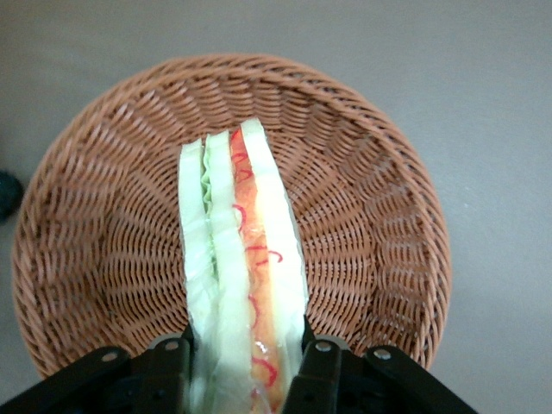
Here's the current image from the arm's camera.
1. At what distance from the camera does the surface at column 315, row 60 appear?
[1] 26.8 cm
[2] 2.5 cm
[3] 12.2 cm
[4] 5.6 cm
[1] 26.8 cm
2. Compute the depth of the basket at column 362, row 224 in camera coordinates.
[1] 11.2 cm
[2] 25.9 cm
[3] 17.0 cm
[2] 25.9 cm
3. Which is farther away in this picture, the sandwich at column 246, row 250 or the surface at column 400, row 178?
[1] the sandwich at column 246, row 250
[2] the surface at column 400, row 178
[2] the surface at column 400, row 178
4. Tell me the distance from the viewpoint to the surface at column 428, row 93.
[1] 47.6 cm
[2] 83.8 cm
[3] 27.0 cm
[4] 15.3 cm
[3] 27.0 cm
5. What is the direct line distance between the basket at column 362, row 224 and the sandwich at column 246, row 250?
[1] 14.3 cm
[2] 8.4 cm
[1] 14.3 cm
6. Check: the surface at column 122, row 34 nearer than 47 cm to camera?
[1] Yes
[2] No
[1] Yes
